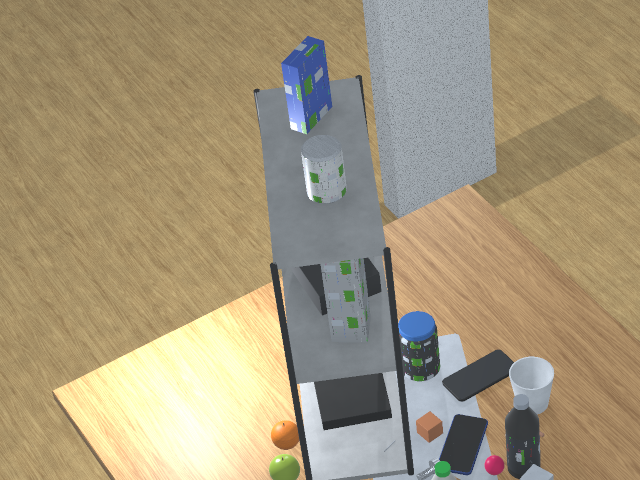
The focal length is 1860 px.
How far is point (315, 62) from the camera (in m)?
3.500
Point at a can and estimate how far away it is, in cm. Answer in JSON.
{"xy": [324, 169], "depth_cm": 334.7}
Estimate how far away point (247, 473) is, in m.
3.769
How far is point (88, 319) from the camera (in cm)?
512.1
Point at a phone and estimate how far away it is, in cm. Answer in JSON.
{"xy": [463, 443], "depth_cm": 375.6}
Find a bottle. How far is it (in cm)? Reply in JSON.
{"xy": [522, 437], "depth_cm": 359.6}
